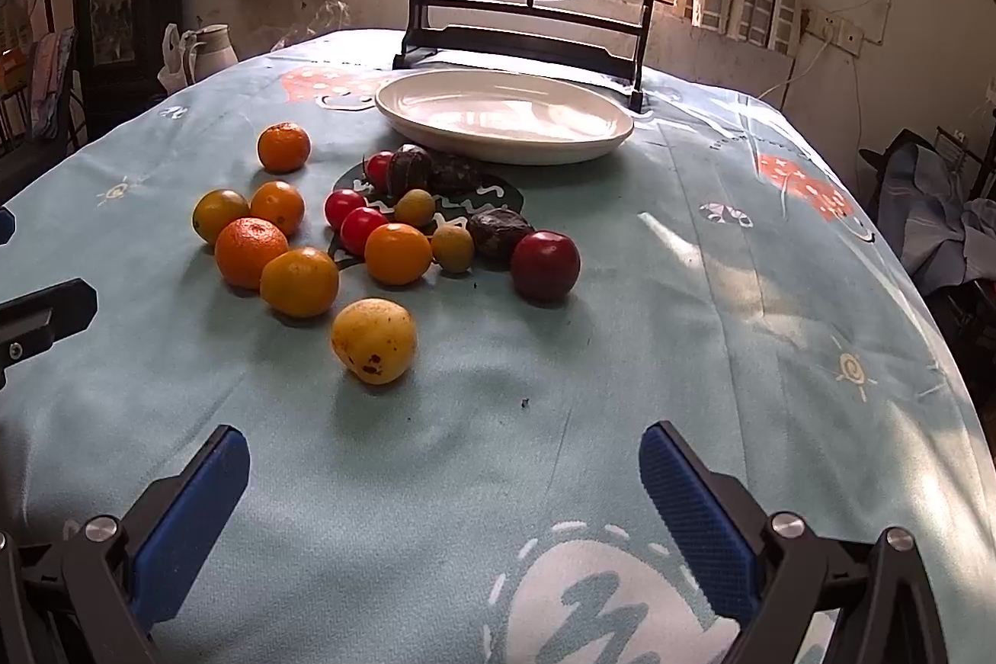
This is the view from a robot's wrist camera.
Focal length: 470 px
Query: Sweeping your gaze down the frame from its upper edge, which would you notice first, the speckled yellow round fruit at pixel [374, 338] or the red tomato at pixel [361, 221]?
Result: The red tomato
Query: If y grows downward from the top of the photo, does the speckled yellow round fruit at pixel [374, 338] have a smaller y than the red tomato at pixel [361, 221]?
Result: No
